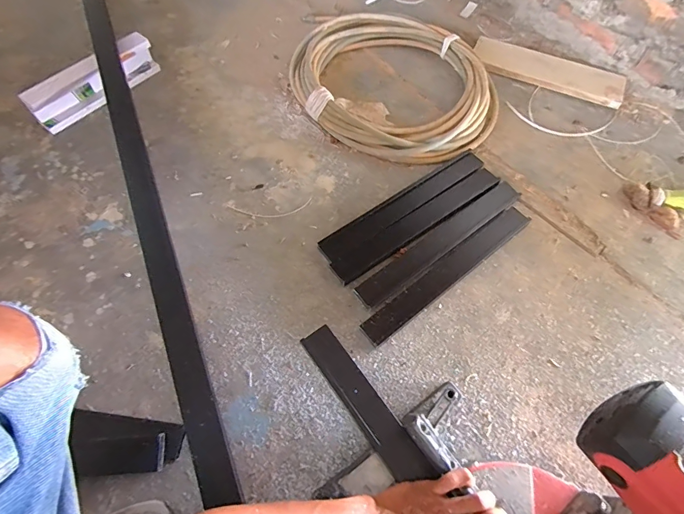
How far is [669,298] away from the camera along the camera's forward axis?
0.69 m

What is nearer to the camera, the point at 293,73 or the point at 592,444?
the point at 592,444

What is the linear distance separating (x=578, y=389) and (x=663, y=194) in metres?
0.43

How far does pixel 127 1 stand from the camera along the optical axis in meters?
1.03

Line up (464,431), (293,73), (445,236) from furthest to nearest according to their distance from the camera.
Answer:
(293,73) > (445,236) > (464,431)

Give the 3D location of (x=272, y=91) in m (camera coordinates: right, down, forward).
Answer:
(-0.154, -0.365, 0.870)

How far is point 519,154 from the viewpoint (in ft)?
2.73

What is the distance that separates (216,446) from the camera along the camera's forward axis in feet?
1.62

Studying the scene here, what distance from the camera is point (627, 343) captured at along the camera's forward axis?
0.65 m

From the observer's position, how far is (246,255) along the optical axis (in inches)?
27.42

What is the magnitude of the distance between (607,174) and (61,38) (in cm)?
124.8

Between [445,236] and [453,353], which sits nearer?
[453,353]

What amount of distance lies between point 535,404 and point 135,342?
626 mm

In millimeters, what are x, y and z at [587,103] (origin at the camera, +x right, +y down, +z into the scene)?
(561, -351, 897)

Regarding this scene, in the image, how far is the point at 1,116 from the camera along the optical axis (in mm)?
799

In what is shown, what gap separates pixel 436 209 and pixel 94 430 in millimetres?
644

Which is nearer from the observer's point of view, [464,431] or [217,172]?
[464,431]

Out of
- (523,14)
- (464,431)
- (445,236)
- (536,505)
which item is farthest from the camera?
(523,14)

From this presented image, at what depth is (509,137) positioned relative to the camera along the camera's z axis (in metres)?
0.85

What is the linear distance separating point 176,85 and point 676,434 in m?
1.00

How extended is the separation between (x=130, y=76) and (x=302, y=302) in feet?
2.08

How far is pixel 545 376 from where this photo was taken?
620 mm

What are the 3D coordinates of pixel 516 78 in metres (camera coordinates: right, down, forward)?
(0.403, -0.413, 0.908)
